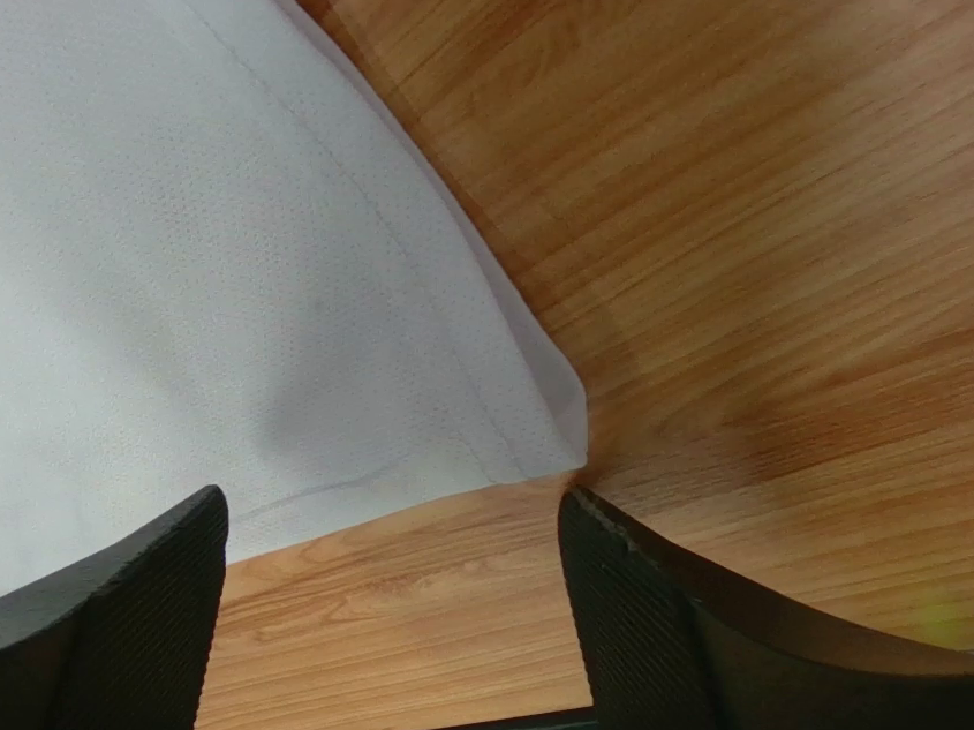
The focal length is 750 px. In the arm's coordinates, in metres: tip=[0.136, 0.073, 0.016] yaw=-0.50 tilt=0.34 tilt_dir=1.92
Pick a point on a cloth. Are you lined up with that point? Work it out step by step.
Cloth: at (90, 277)
Spot straight below the gripper: (406, 468)
Offset right in the picture ≈ -0.064 m
Offset up in the picture ≈ 0.037 m
Picture right, in the arm's axes = (cos(yaw), sin(yaw)) = (cos(-0.50), sin(-0.50)) = (0.878, -0.479)
Picture up, in the arm's axes = (-sin(yaw), cos(yaw)) = (0.479, 0.878)
Move = offset right × picture right + offset up × picture up = -0.064 × (0.878, -0.479) + 0.037 × (0.479, 0.878) = (-0.038, 0.063) m
Target = tip + move = (0.136, 0.073) + (-0.038, 0.063) = (0.098, 0.136) m
Distance to move = √((-0.038)² + 0.063²) = 0.074 m
Lined up (within 0.02 m)? 0.074 ≥ 0.02, so no
